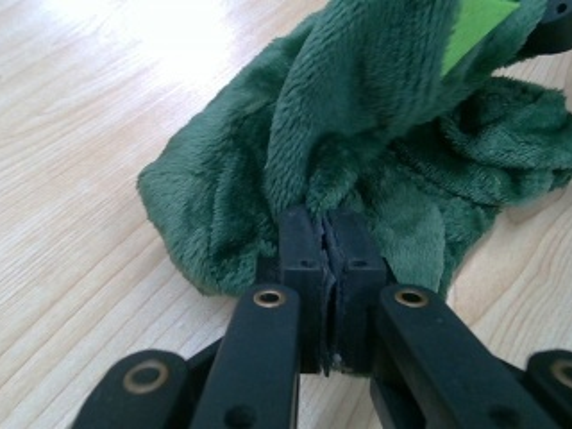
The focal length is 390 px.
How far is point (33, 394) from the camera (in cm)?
14.2
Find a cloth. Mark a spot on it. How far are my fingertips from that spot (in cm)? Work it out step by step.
Where the fingertips would meet: pixel (310, 236), depth: about 11.2 cm
Cloth: pixel (340, 126), depth: about 10.9 cm
Ahead = object depth - fingertip depth = 10.9 - 11.2 = -0.3 cm
Right of the fingertips: about 0.8 cm
Down from the fingertips: about -3.1 cm
Distance = sqrt(ahead^2 + right^2 + down^2) = sqrt((-0.3)^2 + 0.8^2 + (-3.1)^2) = 3.2 cm
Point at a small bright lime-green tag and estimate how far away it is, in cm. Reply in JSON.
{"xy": [469, 36], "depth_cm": 11.4}
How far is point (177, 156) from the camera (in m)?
0.116
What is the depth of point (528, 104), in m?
0.144
